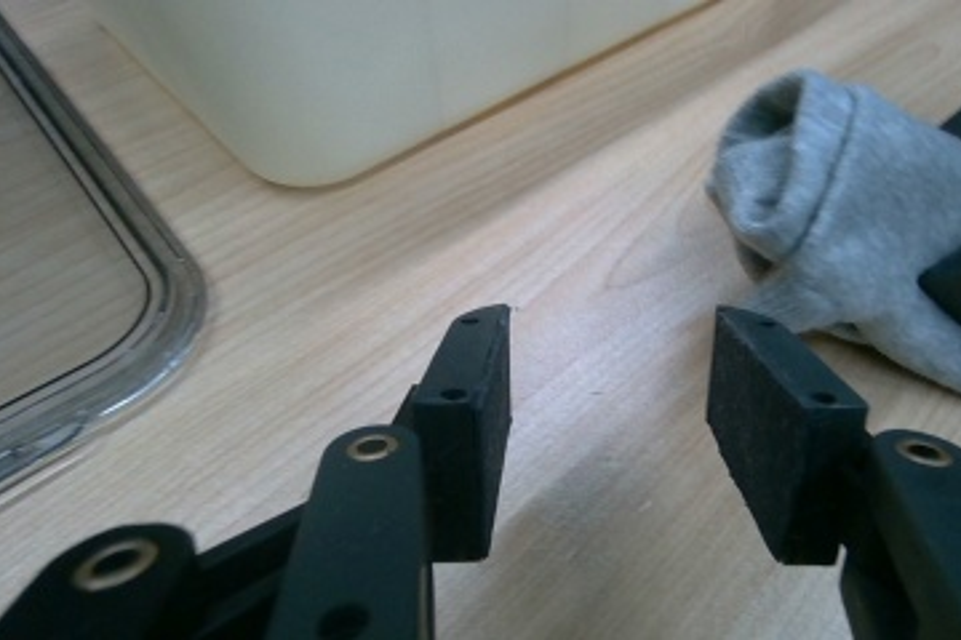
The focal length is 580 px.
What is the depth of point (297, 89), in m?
0.15
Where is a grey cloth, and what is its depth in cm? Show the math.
Pixel: (852, 193)
Edge pixels: (848, 337), (949, 136)
Span in the image = sqrt((949 - 848)**2 + (337 - 136)**2) = 225 px
Actual span ~ 4.8 cm
Distance = focal length * actual span / span in the image = 580 * 4.8 / 225 = 12.4 cm
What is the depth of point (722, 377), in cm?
9.5
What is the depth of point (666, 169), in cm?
19.0
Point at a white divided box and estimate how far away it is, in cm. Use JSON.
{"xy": [321, 84], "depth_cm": 15.2}
